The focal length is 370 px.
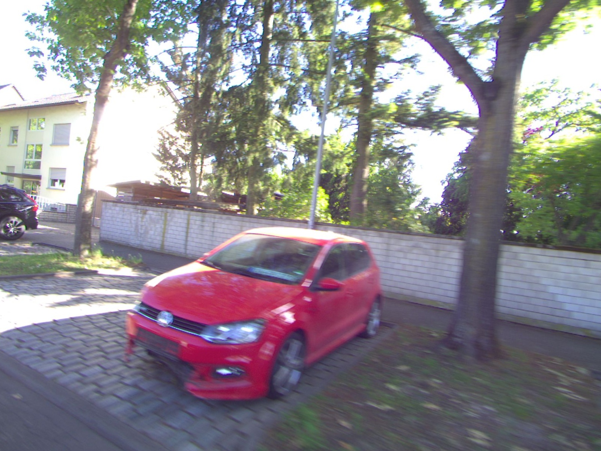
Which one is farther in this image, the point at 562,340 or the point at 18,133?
the point at 18,133

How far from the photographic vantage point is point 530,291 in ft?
22.7

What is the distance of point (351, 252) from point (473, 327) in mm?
1630

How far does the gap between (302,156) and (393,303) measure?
652 centimetres

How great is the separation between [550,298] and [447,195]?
12.6 meters

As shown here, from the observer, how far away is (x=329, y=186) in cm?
2161

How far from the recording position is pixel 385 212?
335 inches

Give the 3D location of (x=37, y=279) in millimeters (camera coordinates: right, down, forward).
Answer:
(-4913, 961, 6692)

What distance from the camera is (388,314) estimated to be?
6.66 meters

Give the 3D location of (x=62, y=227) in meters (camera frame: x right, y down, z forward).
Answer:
(-11.83, 0.12, 17.87)

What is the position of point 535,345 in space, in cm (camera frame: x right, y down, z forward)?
(350, 173, 564)

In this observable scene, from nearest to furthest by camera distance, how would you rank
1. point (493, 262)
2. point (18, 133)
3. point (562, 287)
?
point (493, 262), point (562, 287), point (18, 133)

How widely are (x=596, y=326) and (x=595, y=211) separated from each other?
196cm

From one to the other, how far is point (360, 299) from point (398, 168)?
170 inches

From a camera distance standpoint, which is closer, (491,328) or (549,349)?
(491,328)

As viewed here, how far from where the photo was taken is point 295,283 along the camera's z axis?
3.64 metres

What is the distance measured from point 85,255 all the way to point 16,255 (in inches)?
89.8

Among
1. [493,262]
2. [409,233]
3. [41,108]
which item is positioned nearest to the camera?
[493,262]

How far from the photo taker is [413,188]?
26.8 ft

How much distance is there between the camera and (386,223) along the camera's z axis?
8.48 m

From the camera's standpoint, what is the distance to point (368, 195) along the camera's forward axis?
27.6 ft

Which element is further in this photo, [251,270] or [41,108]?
[41,108]

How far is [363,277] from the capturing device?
494 cm
